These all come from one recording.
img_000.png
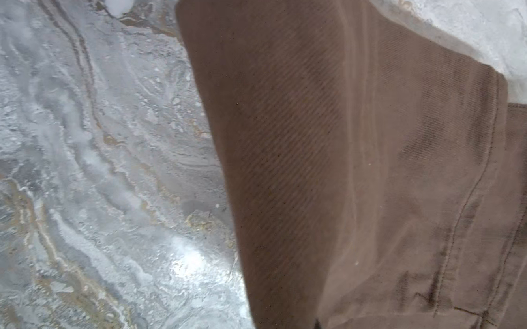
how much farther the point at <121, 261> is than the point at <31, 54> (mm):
29
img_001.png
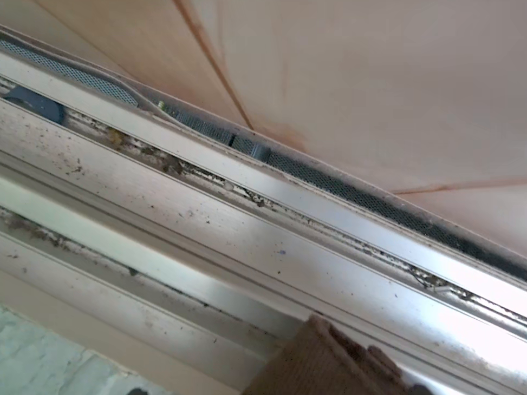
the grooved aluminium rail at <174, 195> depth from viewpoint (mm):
162
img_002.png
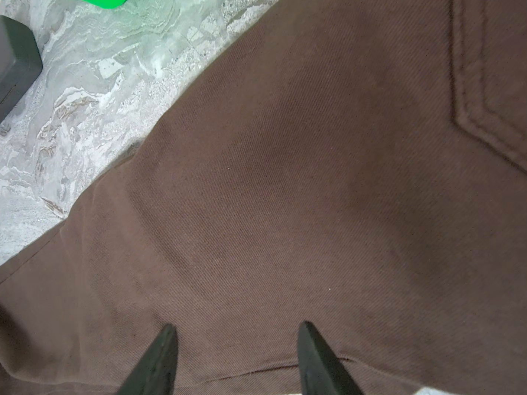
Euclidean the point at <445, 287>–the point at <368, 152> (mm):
66
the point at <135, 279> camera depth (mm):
210
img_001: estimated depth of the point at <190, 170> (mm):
165
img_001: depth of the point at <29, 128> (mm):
168
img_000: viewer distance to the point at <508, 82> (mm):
226
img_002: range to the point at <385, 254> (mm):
134
